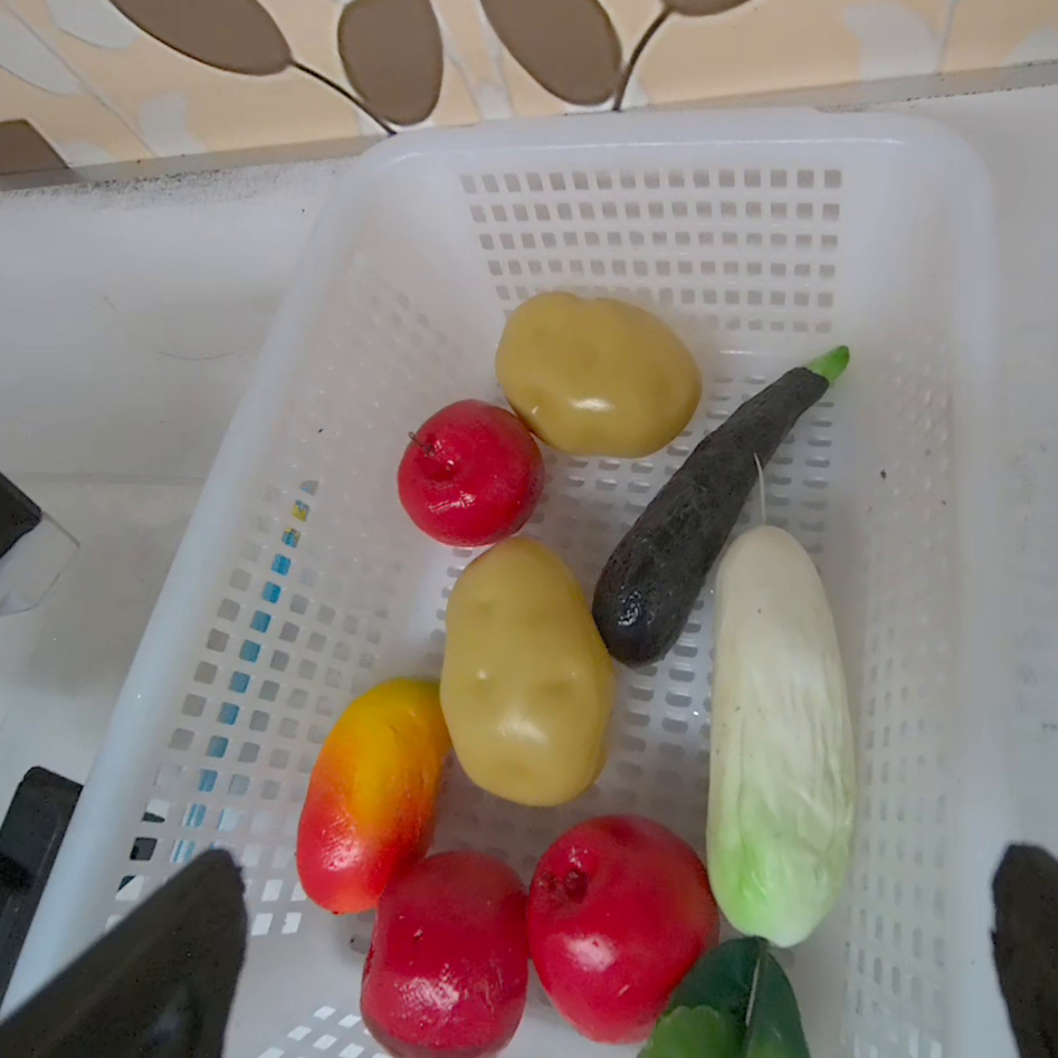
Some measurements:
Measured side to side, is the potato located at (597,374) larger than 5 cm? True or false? True.
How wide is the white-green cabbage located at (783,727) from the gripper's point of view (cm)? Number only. 4.5
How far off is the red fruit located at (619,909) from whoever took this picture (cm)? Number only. 23.3
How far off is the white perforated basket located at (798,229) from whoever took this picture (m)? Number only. 0.315
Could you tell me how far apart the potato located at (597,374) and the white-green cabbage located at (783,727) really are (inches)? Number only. 6.0
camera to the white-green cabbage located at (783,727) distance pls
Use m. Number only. 0.240
